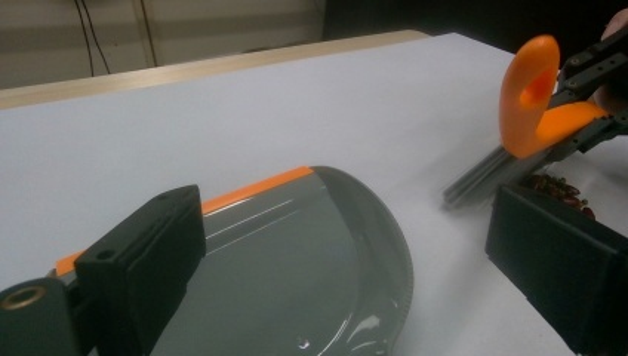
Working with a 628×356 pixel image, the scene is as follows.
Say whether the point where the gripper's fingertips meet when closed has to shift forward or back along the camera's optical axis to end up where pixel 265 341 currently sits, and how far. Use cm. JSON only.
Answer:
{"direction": "forward", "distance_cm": 4.5}

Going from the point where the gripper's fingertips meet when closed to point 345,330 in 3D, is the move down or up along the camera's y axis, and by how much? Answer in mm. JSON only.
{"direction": "down", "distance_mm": 73}

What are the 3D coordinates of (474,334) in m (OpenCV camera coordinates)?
(0.088, 0.085, 0.174)

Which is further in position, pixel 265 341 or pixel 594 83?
pixel 594 83

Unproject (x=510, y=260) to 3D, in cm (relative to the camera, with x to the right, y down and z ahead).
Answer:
(4.8, 2.0, 7.9)

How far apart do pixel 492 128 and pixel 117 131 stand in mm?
383

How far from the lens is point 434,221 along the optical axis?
237mm

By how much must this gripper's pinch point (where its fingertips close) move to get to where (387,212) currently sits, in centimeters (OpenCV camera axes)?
(3.5, 1.4, 8.5)

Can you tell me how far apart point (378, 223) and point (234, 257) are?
9.1cm

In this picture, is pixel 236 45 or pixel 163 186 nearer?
pixel 163 186

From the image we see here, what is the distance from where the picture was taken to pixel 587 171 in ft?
1.022

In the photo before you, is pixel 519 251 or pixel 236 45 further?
pixel 236 45

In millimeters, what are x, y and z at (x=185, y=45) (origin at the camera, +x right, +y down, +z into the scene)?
(-558, -578, 1389)

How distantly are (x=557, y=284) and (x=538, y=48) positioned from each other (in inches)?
4.61

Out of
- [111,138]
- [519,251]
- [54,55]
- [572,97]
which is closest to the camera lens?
[519,251]

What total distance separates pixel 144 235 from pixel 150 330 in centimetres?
1.9

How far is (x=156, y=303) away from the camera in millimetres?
67

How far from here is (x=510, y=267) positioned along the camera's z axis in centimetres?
7.9

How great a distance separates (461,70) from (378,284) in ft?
1.393

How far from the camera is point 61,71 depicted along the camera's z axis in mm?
1120

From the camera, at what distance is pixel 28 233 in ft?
0.642

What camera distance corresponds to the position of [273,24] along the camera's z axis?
1.588m

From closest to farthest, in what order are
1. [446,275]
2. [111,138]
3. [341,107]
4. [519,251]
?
[519,251]
[446,275]
[111,138]
[341,107]

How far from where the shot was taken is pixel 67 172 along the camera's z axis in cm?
23.9

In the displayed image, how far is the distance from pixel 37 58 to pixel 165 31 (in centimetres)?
44.3

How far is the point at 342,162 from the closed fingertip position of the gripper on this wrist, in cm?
17.2

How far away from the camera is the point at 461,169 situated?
0.291 meters
